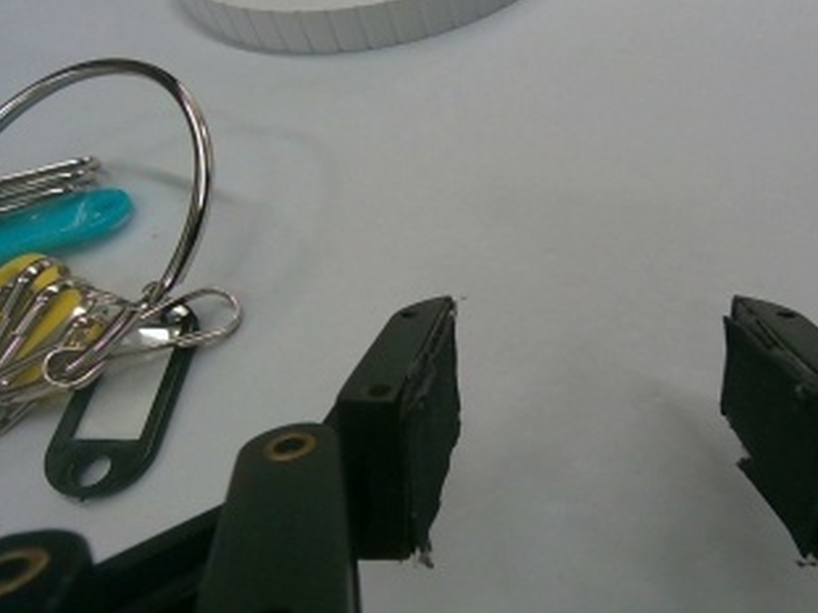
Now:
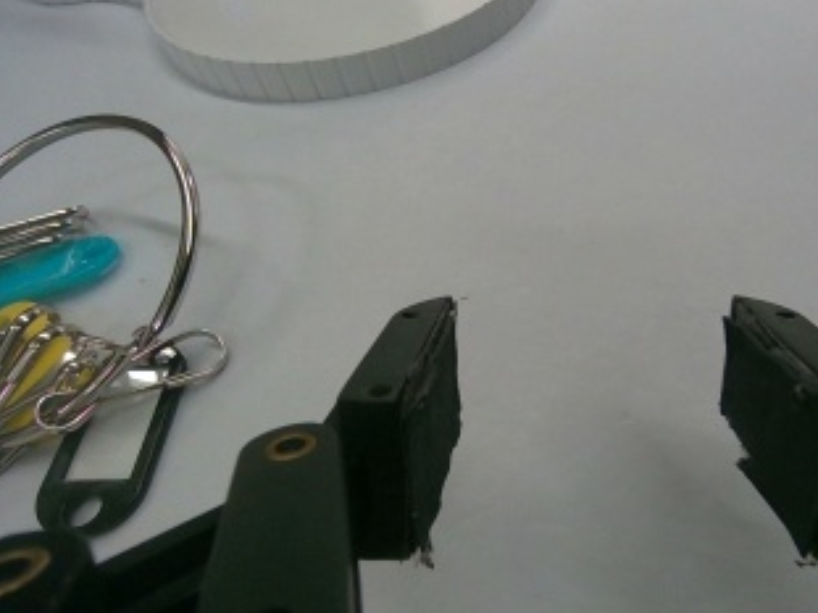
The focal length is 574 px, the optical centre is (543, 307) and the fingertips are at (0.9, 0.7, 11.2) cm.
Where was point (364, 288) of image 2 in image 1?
[382, 250]
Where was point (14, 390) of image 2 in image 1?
[22, 344]
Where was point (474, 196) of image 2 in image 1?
[498, 158]
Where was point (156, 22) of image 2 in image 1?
out of view
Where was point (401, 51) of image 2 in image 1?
[425, 1]
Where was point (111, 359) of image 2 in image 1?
[121, 315]
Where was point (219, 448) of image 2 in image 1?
[230, 411]
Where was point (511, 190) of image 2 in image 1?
[536, 154]
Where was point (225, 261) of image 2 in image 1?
[239, 217]
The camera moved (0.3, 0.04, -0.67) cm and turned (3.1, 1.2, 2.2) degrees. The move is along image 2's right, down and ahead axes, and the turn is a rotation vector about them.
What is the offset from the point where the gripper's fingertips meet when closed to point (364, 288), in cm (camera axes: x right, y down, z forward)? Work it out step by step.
In image 1: (382, 250)
Lens distortion: small
Without the rotation = (382, 250) rotated by (-3.1, -1.2, -2.2) degrees = (368, 287)
Shift in x = 368 - 364 = 4 px, too small to triangulate
Estimated depth ≈ 15.7 cm
Right of the camera = (x - centre x) * depth / focal length = (364 - 543) * 15.7 / 574 = -4.9 cm
Down from the camera = (y - centre y) * depth / focal length = (288 - 307) * 15.7 / 574 = -0.5 cm
From the fingertips = (right, down, depth) - fingertips = (-4.9, -0.5, 15.7) - (0.9, 0.7, 11.2) = (-5.8, -1.2, 4.5) cm
Between the fingers? no
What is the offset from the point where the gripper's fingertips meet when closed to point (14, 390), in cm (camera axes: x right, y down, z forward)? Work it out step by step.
In image 1: (22, 344)
Lens distortion: small
Without the rotation = (22, 344) rotated by (-3.1, -1.2, -2.2) degrees = (-1, 397)
Shift in x = -1 - 14 = -15 px
Pixels from centre = -1 - 543 = -544 px
Depth = (focal length * move right - pixels from centre * move ahead) / shift = (574 * 0.3 - (-544) * (-0.67)) / (-15) = (172.2 - 364.48) / (-15) = -192.28 / (-15) = 12.8 cm
Right of the camera = (x - centre x) * depth / focal length = (14 - 543) * 12.8 / 574 = -11.8 cm
Down from the camera = (y - centre y) * depth / focal length = (390 - 307) * 12.8 / 574 = 1.9 cm
From the fingertips = (right, down, depth) - fingertips = (-11.8, 1.9, 12.8) - (0.9, 0.7, 11.2) = (-12.7, 1.2, 1.6) cm
Between the fingers? no
